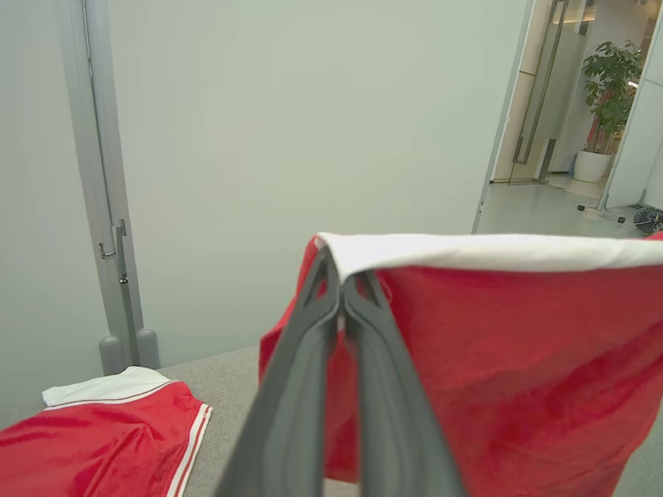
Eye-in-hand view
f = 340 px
### Am I right that the pale wall at (302, 104) is closer to the camera than the potted plant at (608, 83), or not? Yes or no?
Yes

### Find the depth of the open doorway at (544, 187). Measure in feet.
Approximately 12.5 feet

### Now find how far the potted plant at (608, 83) is from the open doorway at (544, 187). Measure in feet.
Approximately 4.6 feet

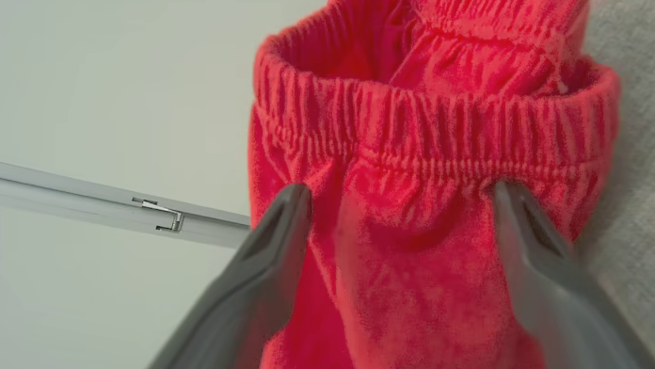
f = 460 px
### Am I right that the spot at pixel (184, 280) is closer to the camera than the spot at pixel (386, 328), or not? Yes or no?
No

### Find the depth of the elastic waistband at (435, 132). Measure in feet.
Approximately 0.3 feet

### Now find how far the spot at pixel (206, 77) is from the elastic waistband at (435, 132). Measure in feet.
Approximately 1.9 feet

